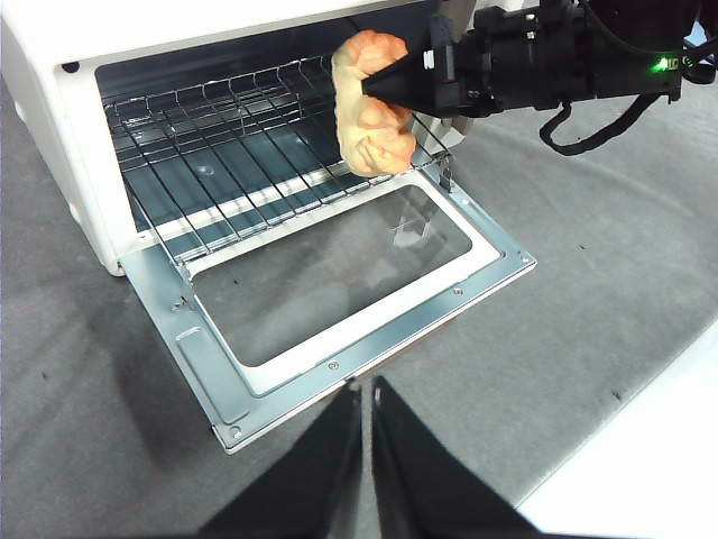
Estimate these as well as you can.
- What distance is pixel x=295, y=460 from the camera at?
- 0.083 m
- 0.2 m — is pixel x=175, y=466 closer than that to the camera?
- nope
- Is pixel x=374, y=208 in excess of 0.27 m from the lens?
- yep
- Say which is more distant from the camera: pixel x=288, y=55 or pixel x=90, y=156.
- pixel x=288, y=55
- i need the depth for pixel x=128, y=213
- 0.334 m
